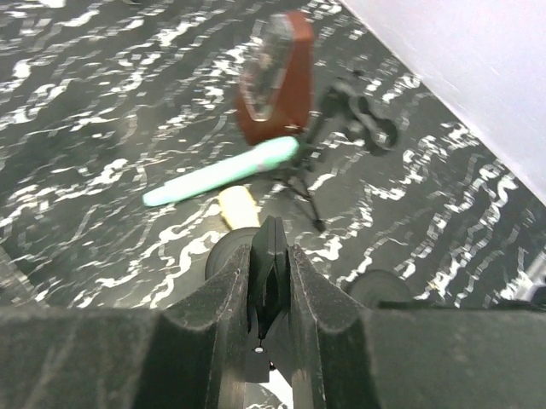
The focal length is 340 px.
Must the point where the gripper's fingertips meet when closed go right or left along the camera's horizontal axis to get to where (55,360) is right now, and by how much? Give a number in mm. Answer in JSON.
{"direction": "left", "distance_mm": 19}

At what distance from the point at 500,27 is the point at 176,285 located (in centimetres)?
59.2

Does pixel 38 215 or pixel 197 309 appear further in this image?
pixel 38 215

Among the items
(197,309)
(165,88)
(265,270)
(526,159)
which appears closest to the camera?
(197,309)

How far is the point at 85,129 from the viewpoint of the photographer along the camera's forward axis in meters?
0.503

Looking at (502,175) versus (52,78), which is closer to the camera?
(52,78)

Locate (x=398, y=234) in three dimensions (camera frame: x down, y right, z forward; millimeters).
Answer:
(43, 202, 539)

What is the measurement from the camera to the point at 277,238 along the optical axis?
126 mm

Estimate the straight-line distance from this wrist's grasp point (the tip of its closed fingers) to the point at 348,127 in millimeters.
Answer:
161

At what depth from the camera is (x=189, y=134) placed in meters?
0.526

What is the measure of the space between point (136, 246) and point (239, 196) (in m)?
0.163

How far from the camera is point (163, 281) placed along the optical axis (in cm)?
46.8

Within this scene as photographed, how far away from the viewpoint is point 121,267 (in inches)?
18.26

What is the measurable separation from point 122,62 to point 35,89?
13.5cm

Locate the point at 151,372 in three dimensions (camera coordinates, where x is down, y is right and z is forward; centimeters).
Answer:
(1.6, -1.2, 3.2)

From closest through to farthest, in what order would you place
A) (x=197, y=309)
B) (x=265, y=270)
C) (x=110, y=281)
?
1. (x=197, y=309)
2. (x=265, y=270)
3. (x=110, y=281)

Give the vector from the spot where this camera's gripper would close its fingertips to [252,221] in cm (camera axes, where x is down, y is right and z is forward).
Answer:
(0.0, -2.7, 31.9)

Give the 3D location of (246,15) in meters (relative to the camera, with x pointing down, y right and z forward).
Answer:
(-0.346, -0.048, 0.597)

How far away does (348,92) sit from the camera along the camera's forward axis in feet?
0.882

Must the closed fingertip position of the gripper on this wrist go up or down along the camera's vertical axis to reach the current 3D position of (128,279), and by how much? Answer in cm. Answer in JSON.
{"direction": "down", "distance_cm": 7.9}

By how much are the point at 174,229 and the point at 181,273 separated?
64 mm

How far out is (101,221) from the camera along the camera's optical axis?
18.68 inches

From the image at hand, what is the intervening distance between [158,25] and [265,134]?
277 mm

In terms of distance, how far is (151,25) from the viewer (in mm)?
563

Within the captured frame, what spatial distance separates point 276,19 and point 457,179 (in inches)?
16.34

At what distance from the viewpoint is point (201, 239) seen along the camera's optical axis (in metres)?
0.490
